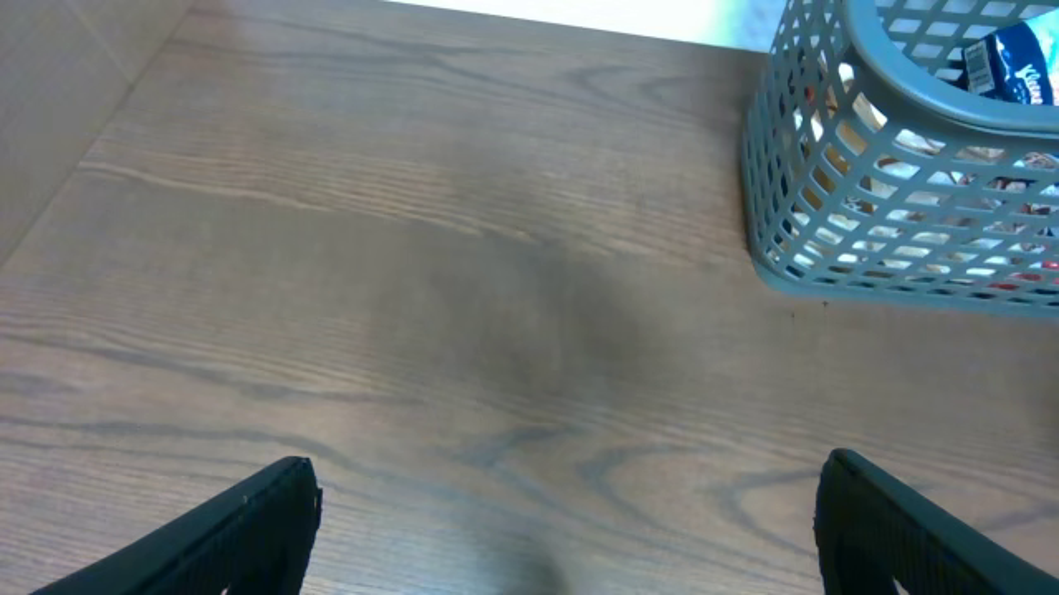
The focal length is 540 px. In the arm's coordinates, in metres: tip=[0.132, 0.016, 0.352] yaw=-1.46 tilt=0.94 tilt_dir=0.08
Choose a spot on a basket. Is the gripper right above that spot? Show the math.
Basket: at (877, 230)
Going straight down, the gripper lands at: (511, 560)
Offset right in the picture ≈ 0.283 m
Offset up in the picture ≈ 0.233 m
Picture right, in the arm's axes = (cos(yaw), sin(yaw)) = (cos(-1.46), sin(-1.46)) = (0.111, -0.994)
Picture up, in the arm's axes = (-sin(yaw), cos(yaw)) = (0.994, 0.111)
Move = offset right × picture right + offset up × picture up = 0.283 × (0.111, -0.994) + 0.233 × (0.994, 0.111) = (0.263, -0.255) m
New position = tip + move = (0.132, 0.016) + (0.263, -0.255) = (0.395, -0.239) m
Length of the move = √(0.263² + (-0.255)²) = 0.366 m
Lined up (within 0.02 m)? 0.366 ≥ 0.02, so no
